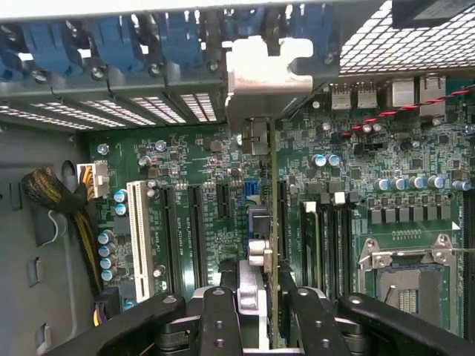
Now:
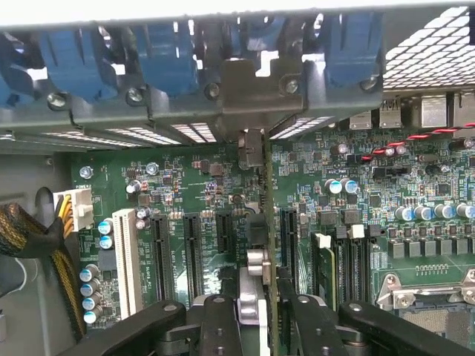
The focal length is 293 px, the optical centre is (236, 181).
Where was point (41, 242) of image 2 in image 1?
[71, 199]
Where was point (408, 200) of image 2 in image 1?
[385, 173]
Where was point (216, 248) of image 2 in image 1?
[216, 215]
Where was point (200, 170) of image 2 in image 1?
[202, 146]
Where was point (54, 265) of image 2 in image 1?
[77, 228]
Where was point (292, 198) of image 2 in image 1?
[283, 171]
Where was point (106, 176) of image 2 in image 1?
[120, 152]
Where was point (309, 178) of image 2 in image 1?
[298, 153]
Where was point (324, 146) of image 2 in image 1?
[311, 125]
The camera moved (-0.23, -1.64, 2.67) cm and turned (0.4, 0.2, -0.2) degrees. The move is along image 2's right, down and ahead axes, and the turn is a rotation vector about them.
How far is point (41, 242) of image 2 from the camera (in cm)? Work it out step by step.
Same point in image 1: (71, 199)
Lens distortion: small
With the camera's turn undone = (71, 199) rotated by (-0.4, -0.2, 0.2) degrees = (70, 201)
Shift in y = 201 − 242 = -41 px
Pixels from centre = 201 − 181 = 20 px
Depth = (focal length × move down − pixels from centre × move ahead) / shift = (293 × (-1.64) − 20 × 2.67) / (-41) = (-480.52 − 53.4) / (-41) = -533.92 / (-41) = 13.0 cm
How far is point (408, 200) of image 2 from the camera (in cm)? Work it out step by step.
Same point in image 1: (385, 173)
Lens distortion: small
With the camera's turn undone = (385, 173) rotated by (-0.4, -0.2, 0.2) degrees = (384, 176)
Shift in x = 384 − 408 = -24 px
Pixels from centre = 384 − 236 = 148 px
Depth = (focal length × move right − pixels from centre × move ahead) / shift = (293 × (-0.23) − 148 × 2.67) / (-24) = (-67.39 − 395.16) / (-24) = -462.55 / (-24) = 19.3 cm
